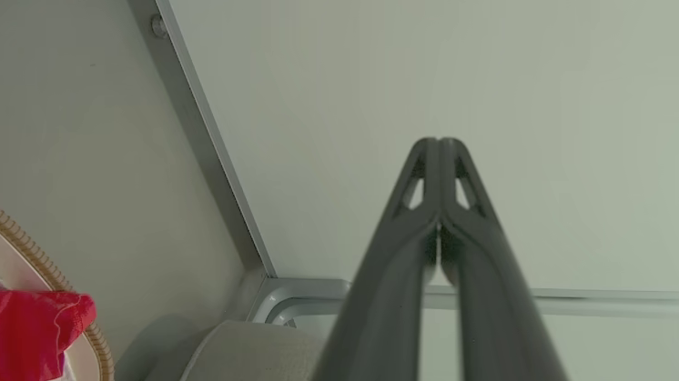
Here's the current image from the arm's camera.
Query: Could you check which is nearer to the camera, the spot at pixel (178, 48) or the spot at pixel (16, 206)?
Result: the spot at pixel (16, 206)
Query: Taking depth into account, what's the distance between the spot at pixel (178, 48) and the spot at pixel (16, 206) (cm)?
Result: 28.7 cm
Query: The spot at pixel (216, 75) farther than the spot at pixel (573, 110) by (cm)?
Result: 12.7 cm
Query: Checking: how far is the spot at pixel (525, 203) from my camera right now (cm)?
Result: 71.1 cm
Query: What is the depth value of the spot at pixel (656, 311) (cm)?
Result: 76.6 cm
Query: So how far away from us is the spot at pixel (54, 35) in this picture (cm)?
Result: 57.9 cm
